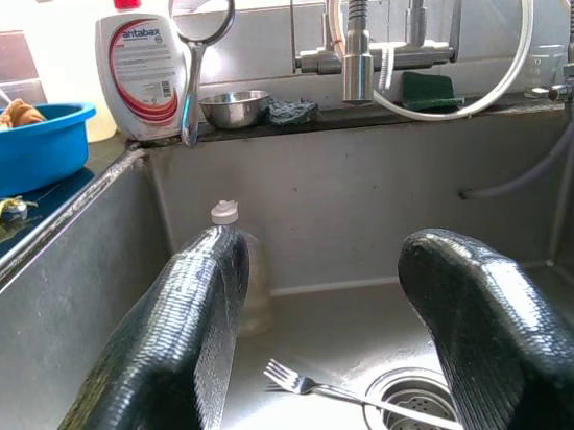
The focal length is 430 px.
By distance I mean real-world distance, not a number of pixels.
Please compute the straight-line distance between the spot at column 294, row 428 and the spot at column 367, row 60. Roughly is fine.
About 334 mm

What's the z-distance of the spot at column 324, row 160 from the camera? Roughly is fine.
About 506 mm

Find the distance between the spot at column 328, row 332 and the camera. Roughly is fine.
About 507 mm

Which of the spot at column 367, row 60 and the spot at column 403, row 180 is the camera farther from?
The spot at column 403, row 180

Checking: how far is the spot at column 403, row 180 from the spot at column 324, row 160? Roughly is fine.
About 105 mm

